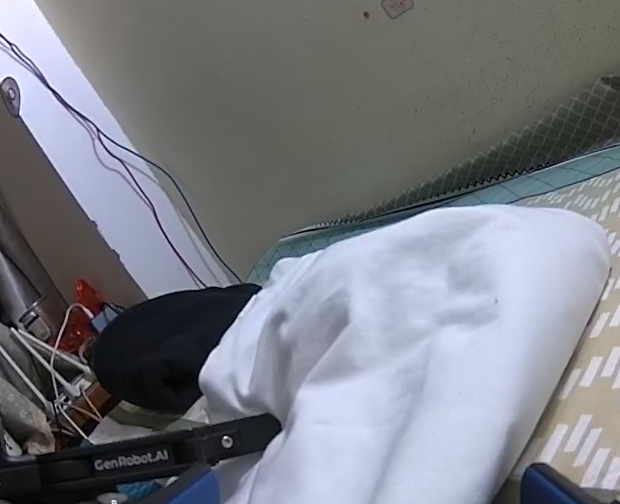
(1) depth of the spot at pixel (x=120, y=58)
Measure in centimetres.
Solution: 80.4 cm
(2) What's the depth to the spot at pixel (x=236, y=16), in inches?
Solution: 24.7 in
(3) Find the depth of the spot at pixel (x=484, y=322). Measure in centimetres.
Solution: 17.1 cm
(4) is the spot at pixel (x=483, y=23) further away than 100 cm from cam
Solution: nope
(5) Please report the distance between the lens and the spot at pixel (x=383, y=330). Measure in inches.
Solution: 7.9 in
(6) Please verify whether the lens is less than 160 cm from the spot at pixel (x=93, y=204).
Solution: yep
